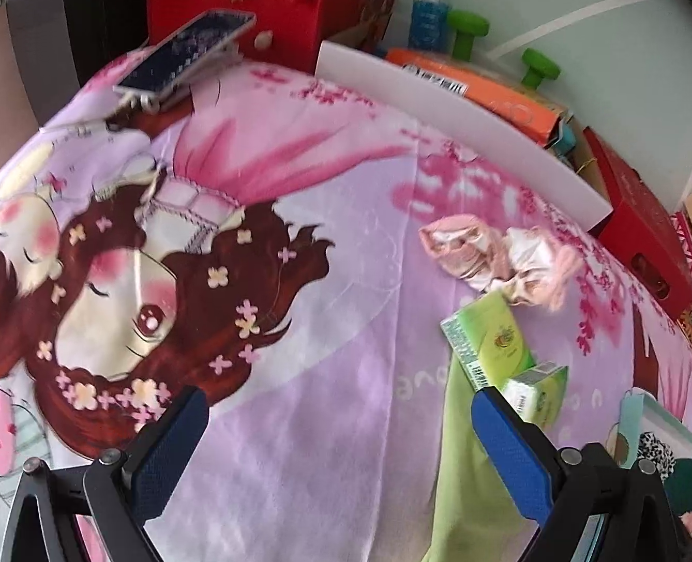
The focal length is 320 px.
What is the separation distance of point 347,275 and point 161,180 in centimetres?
14.9

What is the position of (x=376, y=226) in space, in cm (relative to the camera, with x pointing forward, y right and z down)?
(21.7, 2.1, -3.7)

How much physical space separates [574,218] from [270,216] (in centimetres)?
37.2

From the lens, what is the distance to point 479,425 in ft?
0.323

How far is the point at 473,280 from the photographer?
0.678 feet

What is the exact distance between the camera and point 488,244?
18.4 centimetres

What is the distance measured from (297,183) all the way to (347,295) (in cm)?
9.1

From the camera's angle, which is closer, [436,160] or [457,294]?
[457,294]

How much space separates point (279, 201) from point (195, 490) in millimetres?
182

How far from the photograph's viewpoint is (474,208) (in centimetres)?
25.5

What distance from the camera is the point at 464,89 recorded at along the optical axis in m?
0.309

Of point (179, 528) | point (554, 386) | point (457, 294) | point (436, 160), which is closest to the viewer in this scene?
point (179, 528)

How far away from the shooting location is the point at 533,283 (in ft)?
0.571

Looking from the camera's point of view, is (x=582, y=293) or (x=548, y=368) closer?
(x=548, y=368)

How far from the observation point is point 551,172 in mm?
303

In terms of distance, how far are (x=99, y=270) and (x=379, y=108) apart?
0.290 m

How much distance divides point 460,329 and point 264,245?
0.417 ft

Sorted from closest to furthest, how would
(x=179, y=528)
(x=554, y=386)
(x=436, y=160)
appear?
(x=179, y=528), (x=554, y=386), (x=436, y=160)

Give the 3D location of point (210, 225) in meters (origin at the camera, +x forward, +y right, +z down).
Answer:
(0.186, -0.085, -0.036)

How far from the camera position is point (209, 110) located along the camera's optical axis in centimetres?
23.8

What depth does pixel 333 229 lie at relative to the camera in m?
0.207

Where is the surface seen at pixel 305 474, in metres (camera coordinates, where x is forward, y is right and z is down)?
(0.135, -0.019, 0.096)

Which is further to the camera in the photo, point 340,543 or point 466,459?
point 466,459
